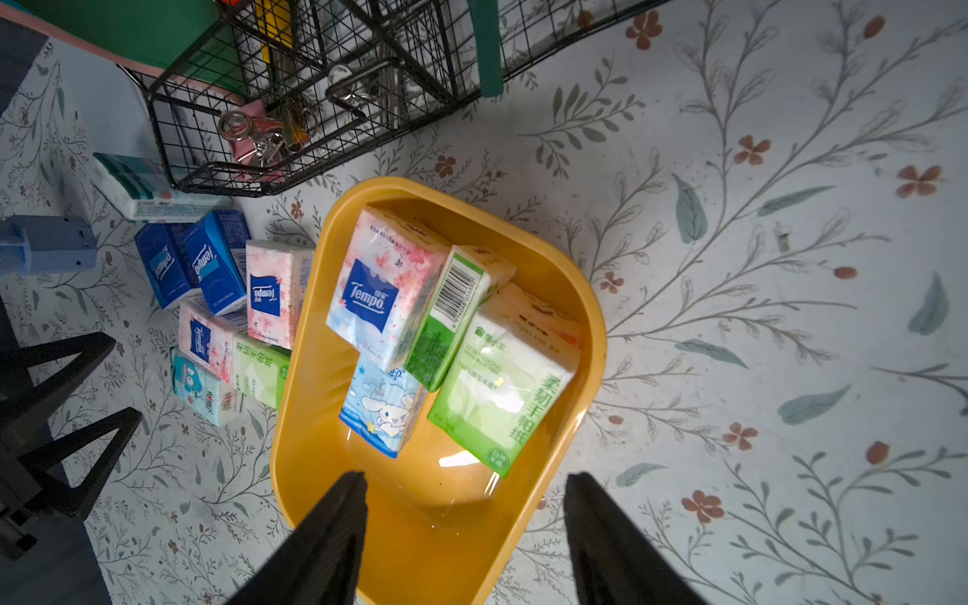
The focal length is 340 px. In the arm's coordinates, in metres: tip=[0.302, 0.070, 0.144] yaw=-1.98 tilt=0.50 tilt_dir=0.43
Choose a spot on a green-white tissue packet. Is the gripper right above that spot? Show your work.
Green-white tissue packet: at (516, 364)
Going straight down, the gripper lands at: (529, 389)
Gap right in the image ≈ -0.007 m
Gap up in the image ≈ 0.011 m
Image right, in the arm's axes = (cos(yaw), sin(yaw)) = (cos(-1.98), sin(-1.98)) = (-0.398, -0.917)
Image up, in the arm's axes = (-sin(yaw), cos(yaw)) = (0.917, -0.398)
Move = gap right × image right + gap up × image up = -0.007 × (-0.398, -0.917) + 0.011 × (0.917, -0.398) = (0.013, 0.002) m
Target = tip + move = (0.302, 0.070) + (0.013, 0.002) = (0.315, 0.072) m
Length of the move = √(0.013² + 0.002²) = 0.013 m
Lined up (within 0.02 m)? 0.013 < 0.02, so yes
